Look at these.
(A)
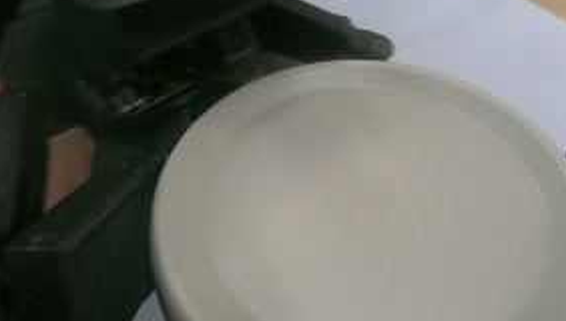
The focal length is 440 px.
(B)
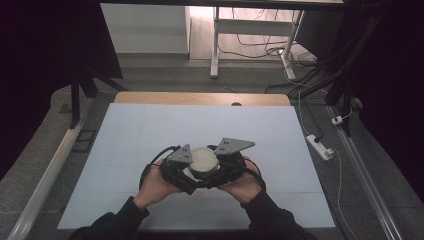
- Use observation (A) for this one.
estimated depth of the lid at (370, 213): 7.4 cm
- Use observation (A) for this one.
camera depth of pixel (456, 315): 6.3 cm
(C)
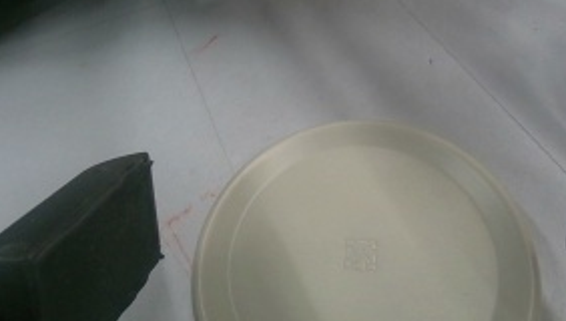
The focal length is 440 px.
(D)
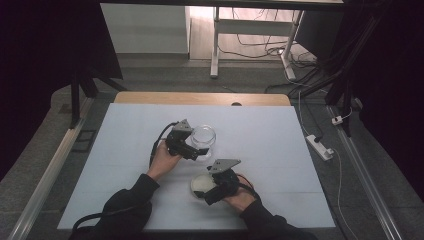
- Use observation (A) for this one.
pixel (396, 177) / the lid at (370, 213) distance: 0.9 cm
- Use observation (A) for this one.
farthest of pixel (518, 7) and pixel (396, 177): Pixel (518, 7)
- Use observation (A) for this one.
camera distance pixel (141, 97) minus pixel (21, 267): 4.8 cm
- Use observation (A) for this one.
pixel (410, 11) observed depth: 45.2 cm
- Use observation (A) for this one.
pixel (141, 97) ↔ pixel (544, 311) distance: 9.6 cm
